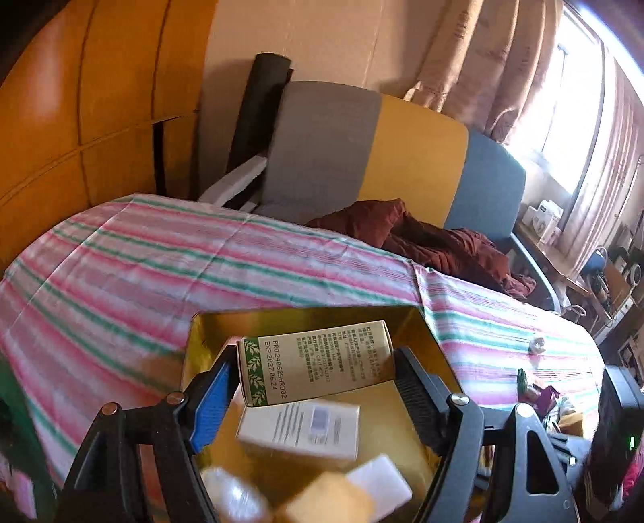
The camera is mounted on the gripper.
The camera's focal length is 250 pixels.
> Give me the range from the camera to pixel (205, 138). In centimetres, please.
108.0 cm
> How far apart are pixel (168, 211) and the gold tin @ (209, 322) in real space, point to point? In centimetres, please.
36.7 cm
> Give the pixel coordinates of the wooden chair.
no wooden chair in this image
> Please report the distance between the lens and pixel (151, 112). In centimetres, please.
64.0 cm
